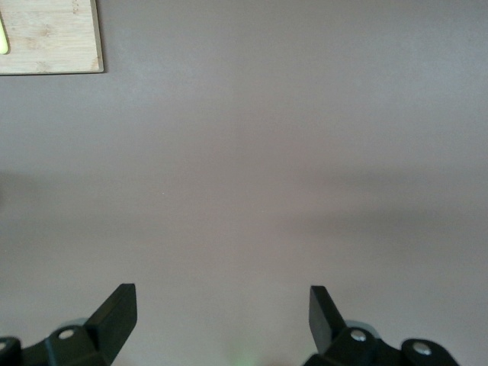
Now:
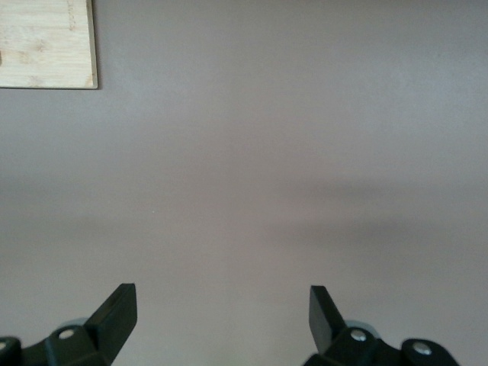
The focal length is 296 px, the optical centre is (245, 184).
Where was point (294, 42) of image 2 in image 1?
[299, 14]
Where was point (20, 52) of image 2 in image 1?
[28, 39]
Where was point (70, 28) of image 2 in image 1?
[74, 11]
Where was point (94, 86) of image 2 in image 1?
[100, 69]
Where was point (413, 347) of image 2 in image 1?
on the gripper
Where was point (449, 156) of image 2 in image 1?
[465, 128]
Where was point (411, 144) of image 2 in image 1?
[423, 117]
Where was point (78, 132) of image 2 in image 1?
[87, 116]
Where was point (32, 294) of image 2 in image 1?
[52, 275]
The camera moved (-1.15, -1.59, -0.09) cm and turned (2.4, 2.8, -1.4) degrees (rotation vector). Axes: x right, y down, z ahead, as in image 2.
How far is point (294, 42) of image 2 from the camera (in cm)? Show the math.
Match in image 1: (299, 14)
Lens distortion: small
With the camera's turn undone = (299, 14) rotated by (-2.4, -2.8, 1.4) degrees = (287, 33)
Parallax in y = 33 − 42 = -9 px, too small to triangulate
Depth ≈ 49.3 cm
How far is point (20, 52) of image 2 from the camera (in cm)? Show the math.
Match in image 1: (28, 39)
Lens distortion: small
With the camera's turn undone = (28, 39) rotated by (-2.4, -2.8, 1.4) degrees = (13, 44)
Parallax in y = 44 − 52 = -8 px, too small to triangulate
Depth ≈ 47.9 cm
